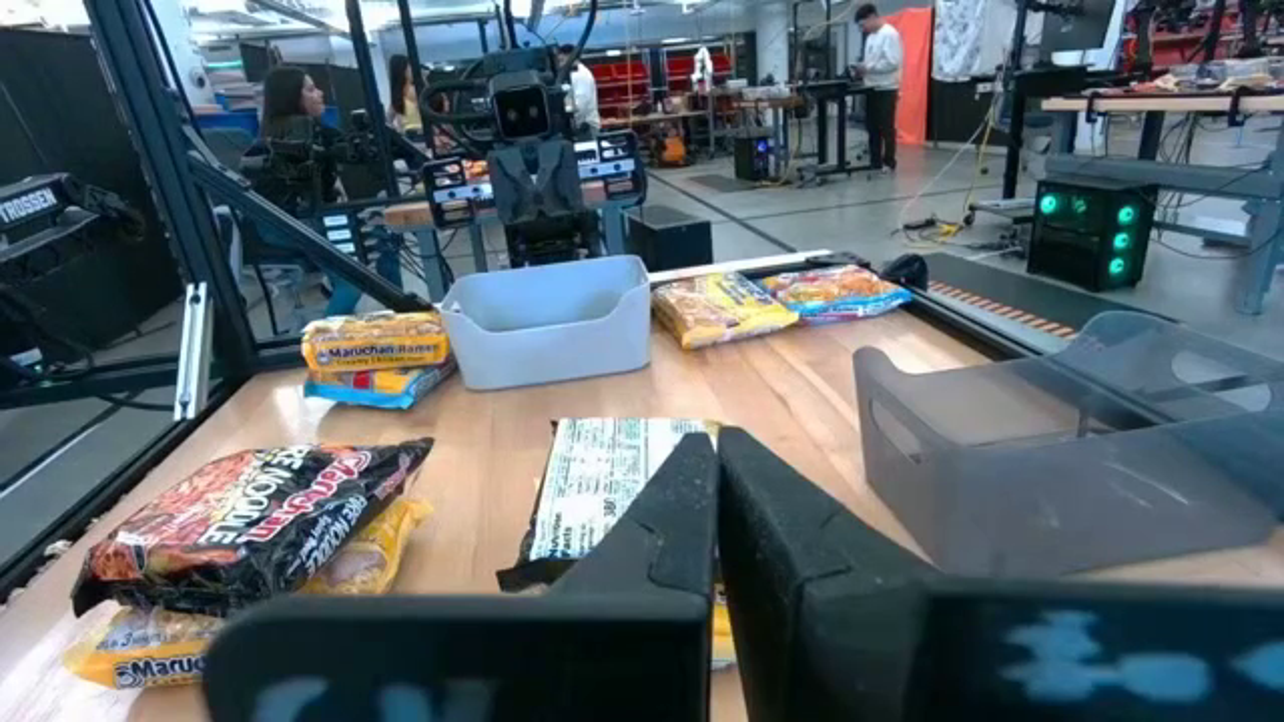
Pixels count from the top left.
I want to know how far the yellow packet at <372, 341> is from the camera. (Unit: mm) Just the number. 588
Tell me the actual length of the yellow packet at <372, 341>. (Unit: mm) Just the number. 123
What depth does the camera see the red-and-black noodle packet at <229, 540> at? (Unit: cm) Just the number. 29.7
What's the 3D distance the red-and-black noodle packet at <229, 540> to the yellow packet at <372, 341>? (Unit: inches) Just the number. 12.3
